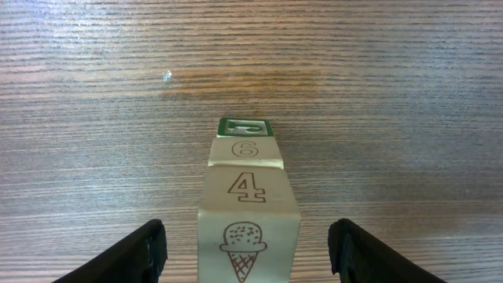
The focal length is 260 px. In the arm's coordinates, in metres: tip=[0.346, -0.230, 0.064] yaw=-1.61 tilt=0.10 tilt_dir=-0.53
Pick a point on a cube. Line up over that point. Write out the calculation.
Cube: at (248, 215)
Going straight down, the gripper lands at: (249, 232)
Error right in the picture ≈ -0.001 m
Error up in the picture ≈ 0.019 m
Picture right, in the arm's axes = (cos(yaw), sin(yaw)) = (cos(-1.61), sin(-1.61)) = (-0.039, -0.999)
Picture up, in the arm's axes = (-sin(yaw), cos(yaw)) = (0.999, -0.039)
Move = error right · picture right + error up · picture up = -0.001 · (-0.039, -0.999) + 0.019 · (0.999, -0.039) = (0.019, 0.000) m
Target = tip + move = (0.346, -0.230) + (0.019, 0.000) = (0.365, -0.230) m
Distance to move = √(0.019² + 0.000²) = 0.019 m
Lined up to begin with (within 0.02 m)? 0.019 < 0.02, so yes
